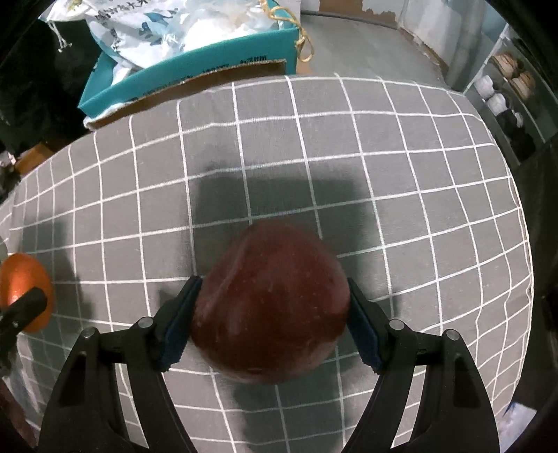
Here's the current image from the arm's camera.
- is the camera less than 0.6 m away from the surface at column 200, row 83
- Yes
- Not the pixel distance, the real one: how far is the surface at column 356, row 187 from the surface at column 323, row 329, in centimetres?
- I get 9.3 cm.
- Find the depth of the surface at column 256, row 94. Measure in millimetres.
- I'd say 129 mm.
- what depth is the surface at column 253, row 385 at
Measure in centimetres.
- I'd say 10.8 cm.
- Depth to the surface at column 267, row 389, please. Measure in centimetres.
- Approximately 10.7 cm.
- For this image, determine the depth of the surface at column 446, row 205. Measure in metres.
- 0.119 m, roughly.
